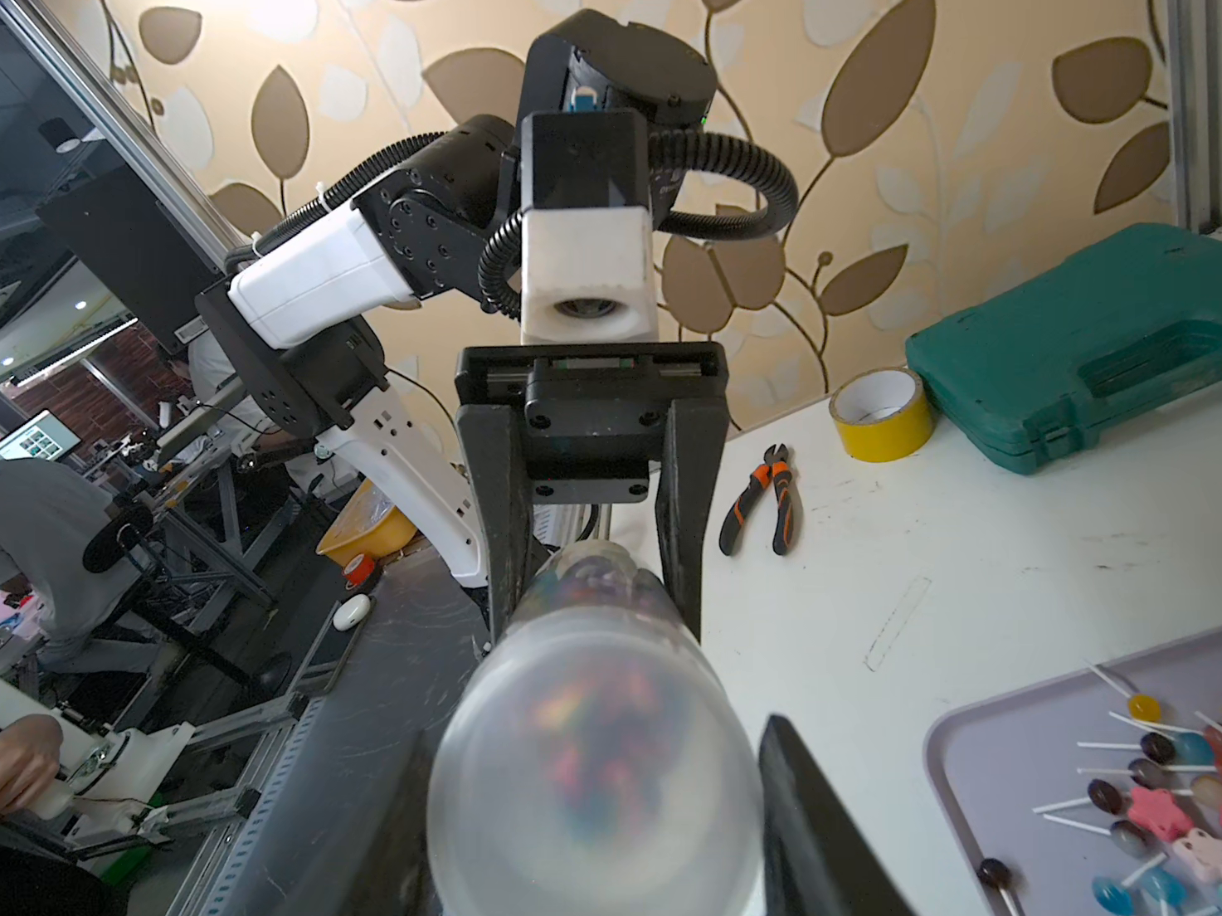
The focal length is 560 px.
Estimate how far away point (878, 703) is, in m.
0.407
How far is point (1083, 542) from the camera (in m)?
0.406
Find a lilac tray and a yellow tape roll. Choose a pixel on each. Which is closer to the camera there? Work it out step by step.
Lilac tray: at (1003, 749), depth ≈ 34.7 cm
Yellow tape roll: at (881, 414), depth ≈ 58.8 cm
Comparison: 34.7 < 58.8
Answer: lilac tray
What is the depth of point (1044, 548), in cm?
41.8
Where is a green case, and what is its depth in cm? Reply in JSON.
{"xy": [1169, 310], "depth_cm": 44.7}
